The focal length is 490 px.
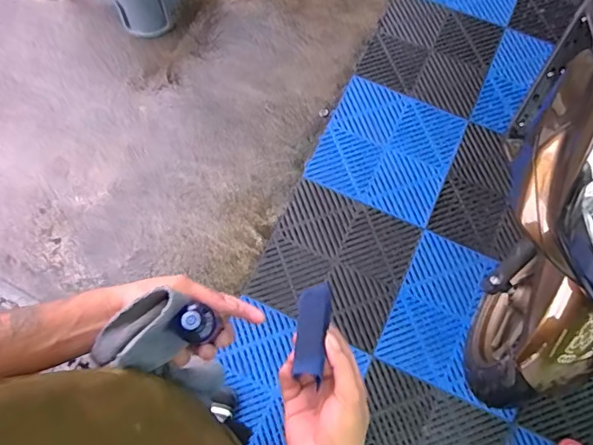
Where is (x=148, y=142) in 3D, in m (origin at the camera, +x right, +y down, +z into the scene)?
(-0.459, -0.249, 1.519)

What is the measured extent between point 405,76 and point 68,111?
1091mm

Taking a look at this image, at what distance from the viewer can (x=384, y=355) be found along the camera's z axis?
1.313 metres

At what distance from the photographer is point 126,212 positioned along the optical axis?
1465 mm

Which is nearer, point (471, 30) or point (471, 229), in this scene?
point (471, 229)

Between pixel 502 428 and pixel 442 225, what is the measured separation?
550 mm

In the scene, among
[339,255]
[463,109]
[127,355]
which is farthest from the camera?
[463,109]

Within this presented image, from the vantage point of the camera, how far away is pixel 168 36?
1.637 m

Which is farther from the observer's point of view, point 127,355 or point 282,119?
point 282,119

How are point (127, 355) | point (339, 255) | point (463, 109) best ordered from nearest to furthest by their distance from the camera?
point (127, 355)
point (339, 255)
point (463, 109)

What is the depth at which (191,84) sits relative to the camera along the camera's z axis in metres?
1.574

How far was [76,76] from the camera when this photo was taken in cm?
160.2

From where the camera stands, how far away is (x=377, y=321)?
134.3cm

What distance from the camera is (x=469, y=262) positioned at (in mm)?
1366

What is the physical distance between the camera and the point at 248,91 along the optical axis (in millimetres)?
1571

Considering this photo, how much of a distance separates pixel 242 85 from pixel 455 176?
2.361 ft

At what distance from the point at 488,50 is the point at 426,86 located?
0.787 feet

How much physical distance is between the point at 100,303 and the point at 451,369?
3.561 ft

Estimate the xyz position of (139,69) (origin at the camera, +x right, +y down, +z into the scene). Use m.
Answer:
(-0.515, -0.499, 1.608)

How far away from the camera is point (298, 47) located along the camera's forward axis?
63.82 inches

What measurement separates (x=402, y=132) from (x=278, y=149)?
38.7cm

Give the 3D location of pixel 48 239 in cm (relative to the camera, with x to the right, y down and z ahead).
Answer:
(-73.0, 5.0, 144.2)

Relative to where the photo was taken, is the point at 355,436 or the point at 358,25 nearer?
the point at 355,436
